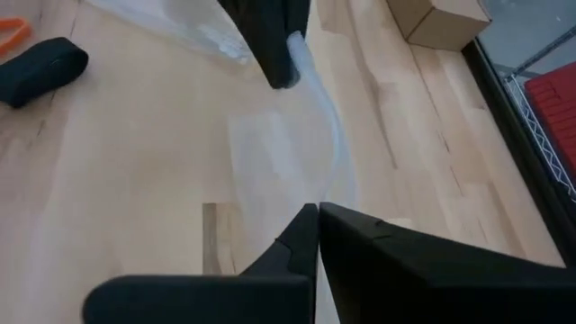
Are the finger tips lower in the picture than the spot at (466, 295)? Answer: No
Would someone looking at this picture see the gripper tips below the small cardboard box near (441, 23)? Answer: Yes
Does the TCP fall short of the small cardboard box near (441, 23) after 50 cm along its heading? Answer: No
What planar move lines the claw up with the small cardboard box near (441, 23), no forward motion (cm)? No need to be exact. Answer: Right by 18 cm; up by 9 cm
